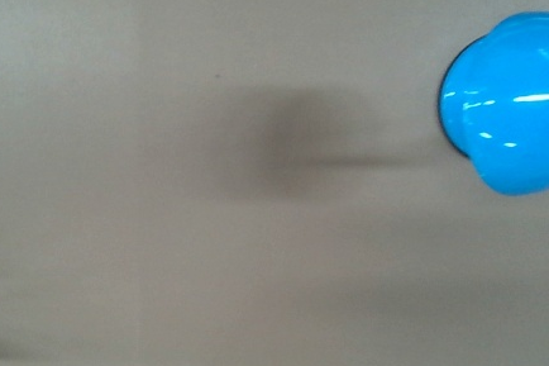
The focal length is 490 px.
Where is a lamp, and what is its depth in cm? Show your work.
Position in the image: (526, 104)
Opposite edges: (523, 13), (523, 194)
Size in the image = 194 − 13 = 181 px
Physical size ≈ 11.2 cm
Depth = focal length × physical size ÷ size in the image = 490 × 11.2 ÷ 181 = 30.3 cm
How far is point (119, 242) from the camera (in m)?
0.58
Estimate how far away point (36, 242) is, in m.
0.58
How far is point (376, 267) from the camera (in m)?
0.58
